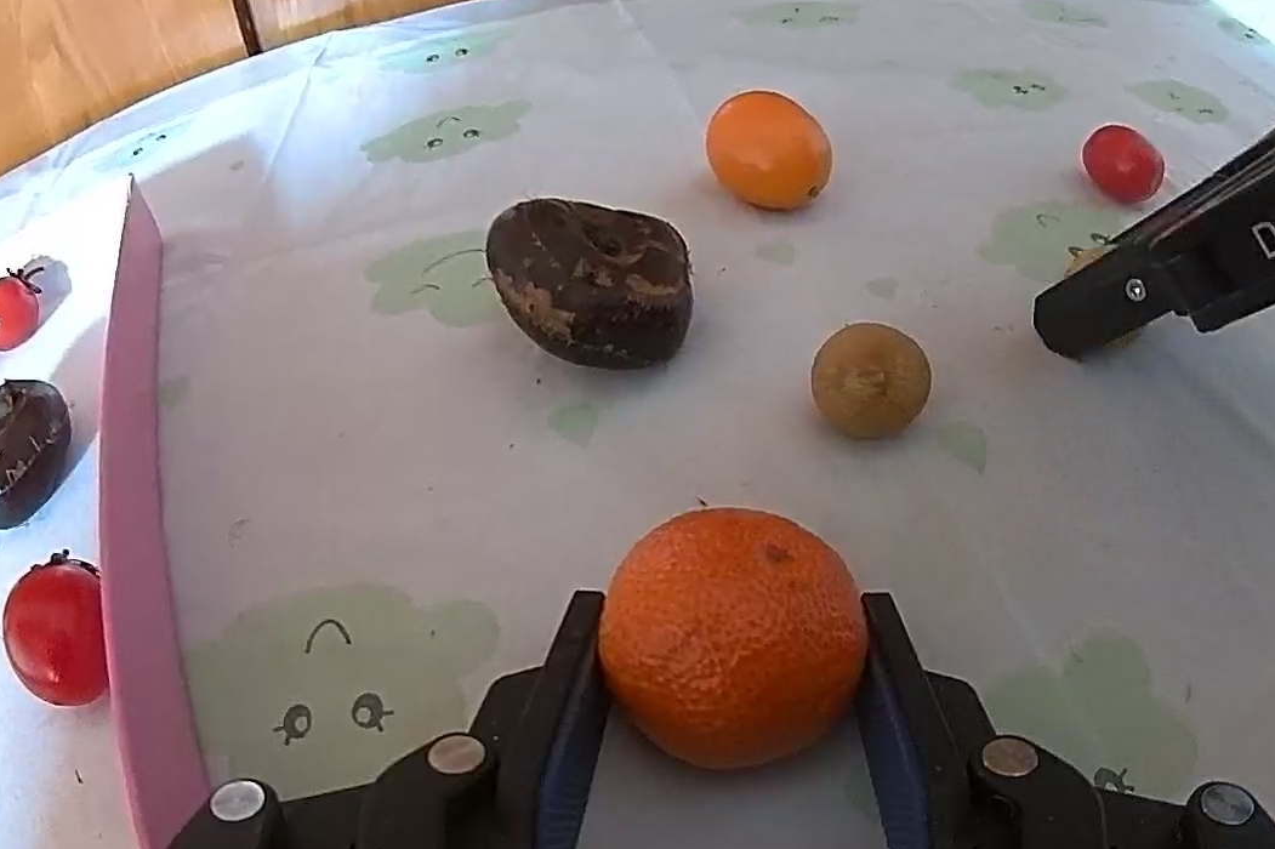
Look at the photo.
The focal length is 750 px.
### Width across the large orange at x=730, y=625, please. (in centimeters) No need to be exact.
Just about 4 cm.

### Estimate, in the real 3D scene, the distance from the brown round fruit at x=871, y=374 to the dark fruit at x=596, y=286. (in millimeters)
Roughly 58 mm in a straight line.

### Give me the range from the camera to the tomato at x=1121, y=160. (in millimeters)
Estimated at 222 mm.

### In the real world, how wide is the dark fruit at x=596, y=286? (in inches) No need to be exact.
Approximately 2 in.

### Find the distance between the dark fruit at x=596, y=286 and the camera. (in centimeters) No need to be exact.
Around 15 cm.

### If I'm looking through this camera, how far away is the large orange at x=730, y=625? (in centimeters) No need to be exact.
The camera is 9 cm from the large orange at x=730, y=625.

